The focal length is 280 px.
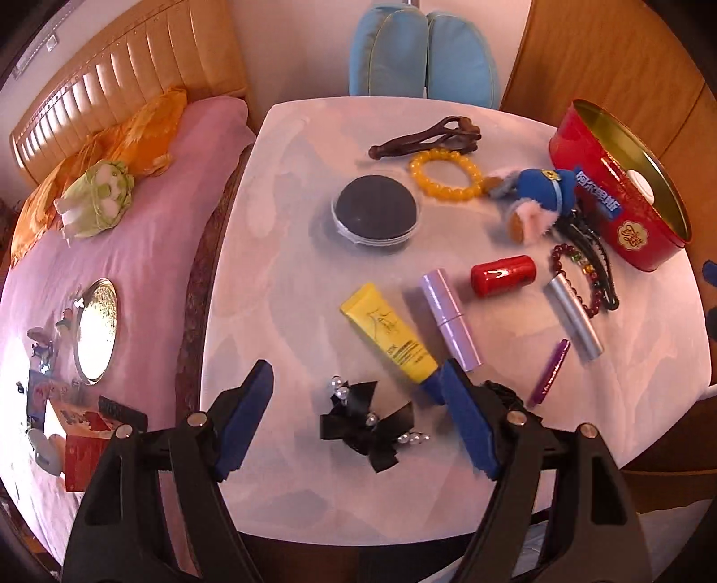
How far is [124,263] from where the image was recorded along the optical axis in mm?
482

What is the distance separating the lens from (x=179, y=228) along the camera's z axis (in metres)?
0.538

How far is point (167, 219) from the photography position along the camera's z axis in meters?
0.521

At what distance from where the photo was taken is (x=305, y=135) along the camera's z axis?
279 millimetres

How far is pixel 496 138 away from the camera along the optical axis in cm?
28.1

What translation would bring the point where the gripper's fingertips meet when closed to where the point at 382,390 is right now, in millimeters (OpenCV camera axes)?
(18, 30, 48)

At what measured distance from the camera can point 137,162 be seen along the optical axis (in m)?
0.549

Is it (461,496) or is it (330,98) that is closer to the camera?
(461,496)

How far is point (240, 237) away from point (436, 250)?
17.0 cm

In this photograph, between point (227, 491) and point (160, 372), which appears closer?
point (227, 491)

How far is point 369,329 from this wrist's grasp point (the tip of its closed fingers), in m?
0.059

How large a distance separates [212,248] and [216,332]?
61.0cm

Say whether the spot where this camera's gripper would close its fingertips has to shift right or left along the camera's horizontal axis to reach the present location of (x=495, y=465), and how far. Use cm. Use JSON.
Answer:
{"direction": "right", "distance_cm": 3.8}

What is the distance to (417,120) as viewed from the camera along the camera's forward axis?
0.947 feet

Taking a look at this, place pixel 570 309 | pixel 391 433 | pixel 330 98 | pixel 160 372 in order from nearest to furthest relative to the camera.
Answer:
pixel 391 433 < pixel 570 309 < pixel 330 98 < pixel 160 372

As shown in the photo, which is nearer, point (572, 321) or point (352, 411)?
point (352, 411)

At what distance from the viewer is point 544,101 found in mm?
608

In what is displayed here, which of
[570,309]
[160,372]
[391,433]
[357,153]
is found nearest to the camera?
[391,433]

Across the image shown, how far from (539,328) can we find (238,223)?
0.280 m

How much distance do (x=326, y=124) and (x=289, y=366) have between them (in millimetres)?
275

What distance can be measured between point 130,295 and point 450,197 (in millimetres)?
621

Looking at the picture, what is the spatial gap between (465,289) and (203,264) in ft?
2.236

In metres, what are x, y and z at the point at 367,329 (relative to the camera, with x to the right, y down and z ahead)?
(0.008, 0.024, 0.188)

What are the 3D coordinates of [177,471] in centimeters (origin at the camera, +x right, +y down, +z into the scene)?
(-4.6, 4.6, 4.9)

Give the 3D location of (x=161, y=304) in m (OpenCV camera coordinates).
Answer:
(-0.415, 0.022, 0.480)

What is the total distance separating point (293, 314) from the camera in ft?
0.656

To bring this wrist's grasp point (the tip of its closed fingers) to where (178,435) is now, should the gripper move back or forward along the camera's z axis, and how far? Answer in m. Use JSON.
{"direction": "back", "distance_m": 0.069}
